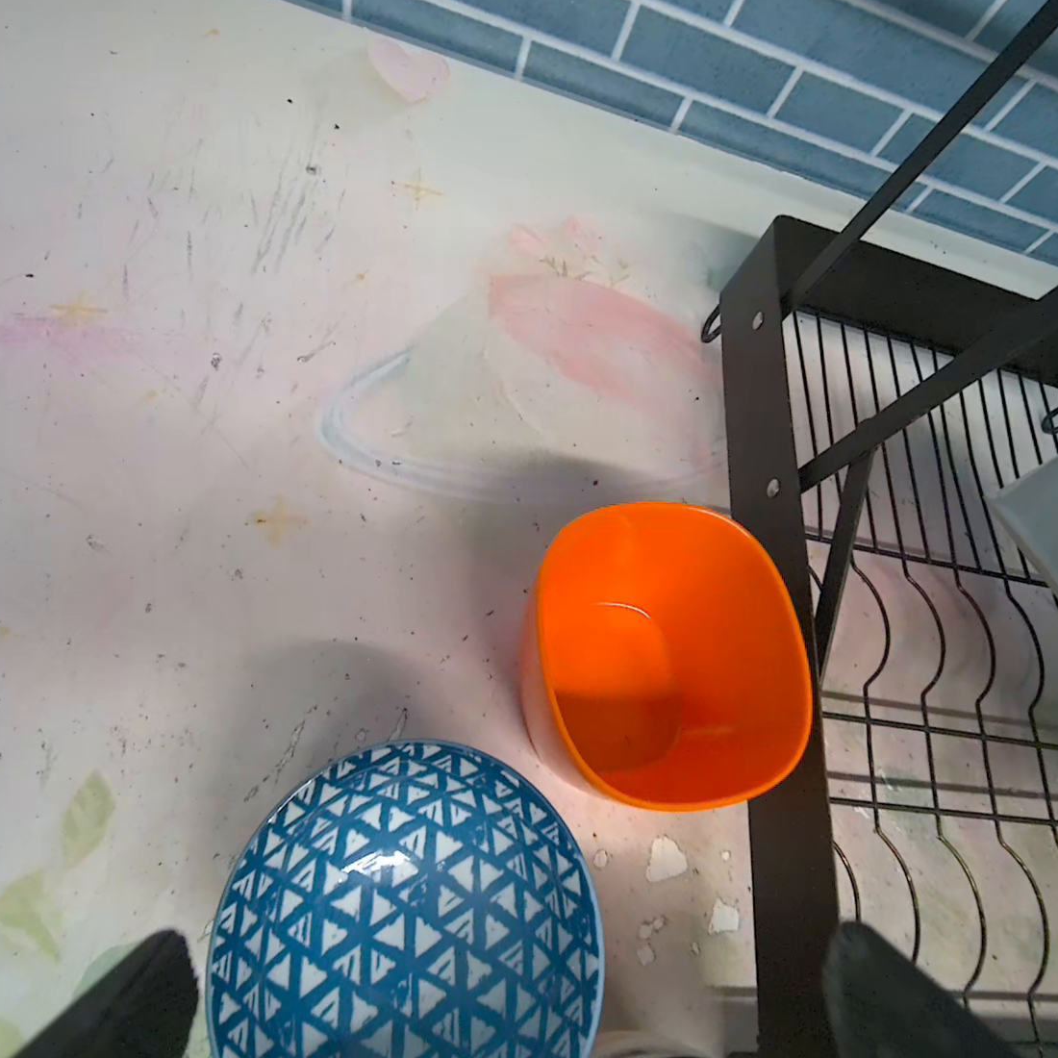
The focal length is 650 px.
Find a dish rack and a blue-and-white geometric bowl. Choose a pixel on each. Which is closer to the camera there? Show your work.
Dish rack: at (1019, 809), depth ≈ 34.5 cm
Blue-and-white geometric bowl: at (409, 938), depth ≈ 23.6 cm
Comparison: 23.6 < 34.5
Answer: blue-and-white geometric bowl
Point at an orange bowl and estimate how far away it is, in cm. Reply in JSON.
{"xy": [666, 668], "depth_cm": 32.8}
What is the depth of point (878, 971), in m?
0.079
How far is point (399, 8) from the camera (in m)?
0.438
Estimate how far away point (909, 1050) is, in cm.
7.2
